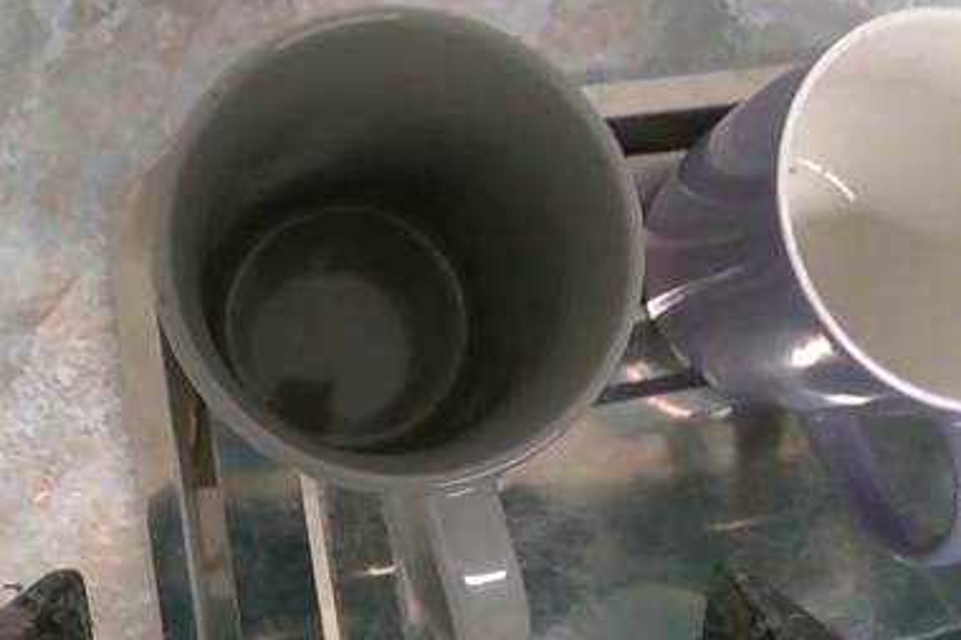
Turn this picture upside down. Is the purple cup located at (954, 213) then on the right or left of the grey cup located at (398, 239)? Answer in JSON. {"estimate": "left"}
If an object at the centre and the tray located at (170, 529) were listed from right to left, would the tray located at (170, 529) be listed after or before the centre object? Answer in JSON. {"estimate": "after"}
If I want to set a napkin beside the grey cup located at (398, 239) on the side facing the purple cup located at (954, 213), which side of the grey cup located at (398, 239) is that in the image, right or left? Answer in JSON. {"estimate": "right"}
If the image were cropped to keep only x >= width / 2, would the part of the tray located at (170, 529) be cut out? Answer in JSON. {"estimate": "yes"}
